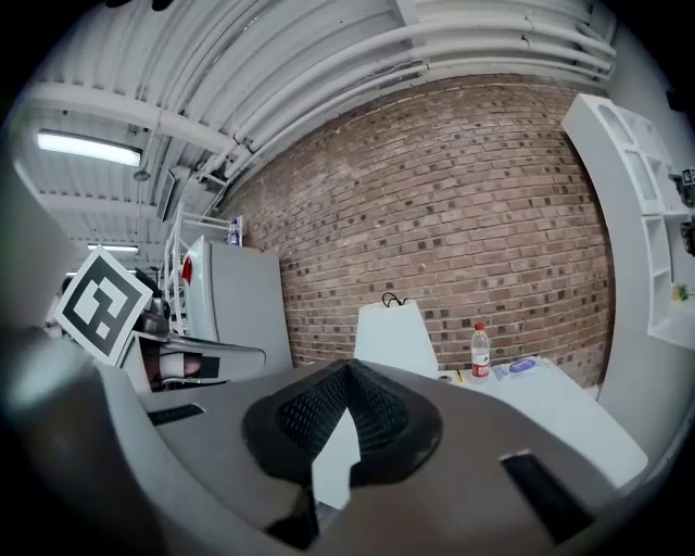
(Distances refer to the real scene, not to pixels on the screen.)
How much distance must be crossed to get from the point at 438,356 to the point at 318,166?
1.42 m

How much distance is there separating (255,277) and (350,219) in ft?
2.23

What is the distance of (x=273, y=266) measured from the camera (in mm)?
1080

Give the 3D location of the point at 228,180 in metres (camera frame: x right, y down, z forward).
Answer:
(-1.267, -1.025, 1.359)

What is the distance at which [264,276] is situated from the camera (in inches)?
39.54

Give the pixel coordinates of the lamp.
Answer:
[396, 337]

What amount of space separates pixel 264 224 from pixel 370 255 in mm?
1029

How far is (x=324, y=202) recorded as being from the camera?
1.02 m

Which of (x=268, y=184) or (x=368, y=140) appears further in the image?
(x=268, y=184)

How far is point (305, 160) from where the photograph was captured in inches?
43.68

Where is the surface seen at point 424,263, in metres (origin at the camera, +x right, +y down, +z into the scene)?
(0.372, -0.069, 0.760)

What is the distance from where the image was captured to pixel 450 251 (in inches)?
27.58

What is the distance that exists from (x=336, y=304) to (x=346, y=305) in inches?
2.94

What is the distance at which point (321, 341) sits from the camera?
1038 millimetres

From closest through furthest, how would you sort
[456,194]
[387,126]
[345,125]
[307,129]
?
1. [456,194]
2. [387,126]
3. [345,125]
4. [307,129]

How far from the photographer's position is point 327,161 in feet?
3.34

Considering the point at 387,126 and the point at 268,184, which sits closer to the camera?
the point at 387,126

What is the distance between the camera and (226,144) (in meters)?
1.00
